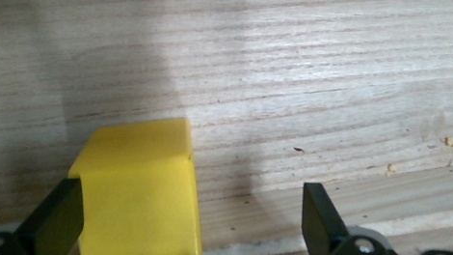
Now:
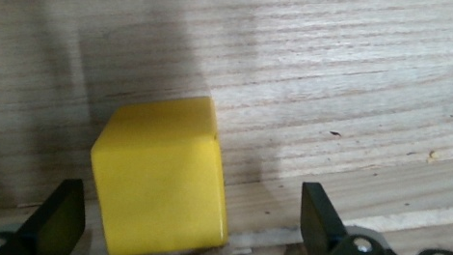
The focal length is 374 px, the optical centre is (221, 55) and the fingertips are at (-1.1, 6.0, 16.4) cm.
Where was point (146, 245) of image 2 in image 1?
out of view
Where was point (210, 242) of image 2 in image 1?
out of view
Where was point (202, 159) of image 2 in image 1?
[177, 178]
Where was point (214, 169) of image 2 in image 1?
[188, 187]
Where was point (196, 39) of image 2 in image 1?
[163, 60]
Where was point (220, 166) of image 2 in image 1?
[194, 184]
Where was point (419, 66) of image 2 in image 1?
[376, 84]
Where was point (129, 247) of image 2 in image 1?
out of view
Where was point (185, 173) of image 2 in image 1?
[161, 192]
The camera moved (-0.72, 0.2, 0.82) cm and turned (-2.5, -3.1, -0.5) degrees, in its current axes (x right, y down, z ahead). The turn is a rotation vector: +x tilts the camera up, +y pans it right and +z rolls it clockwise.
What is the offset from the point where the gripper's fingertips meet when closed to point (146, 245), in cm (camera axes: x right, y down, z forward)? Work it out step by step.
In image 1: out of view, so can't triangulate
Depth: about 14.9 cm
Right of the camera = (x - centre x) * depth / focal length = (146 - 221) * 14.9 / 374 = -3.0 cm
Down from the camera = (y - centre y) * depth / focal length = (245 - 55) * 14.9 / 374 = 7.6 cm
From the fingertips = (right, down, depth) - fingertips = (-3.0, 7.6, 14.9) - (-1.1, 6.0, 16.4) = (-1.9, 1.6, -1.5) cm
Between the fingers? maybe
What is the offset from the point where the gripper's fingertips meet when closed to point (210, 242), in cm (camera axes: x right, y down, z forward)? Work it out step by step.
In image 1: out of view, so can't triangulate
Depth: about 15.0 cm
Right of the camera = (x - centre x) * depth / focal length = (210 - 221) * 15.0 / 374 = -0.4 cm
Down from the camera = (y - centre y) * depth / focal length = (242 - 55) * 15.0 / 374 = 7.5 cm
From the fingertips = (right, down, depth) - fingertips = (-0.4, 7.5, 15.0) - (-1.1, 6.0, 16.4) = (0.7, 1.5, -1.4) cm
Between the fingers? maybe
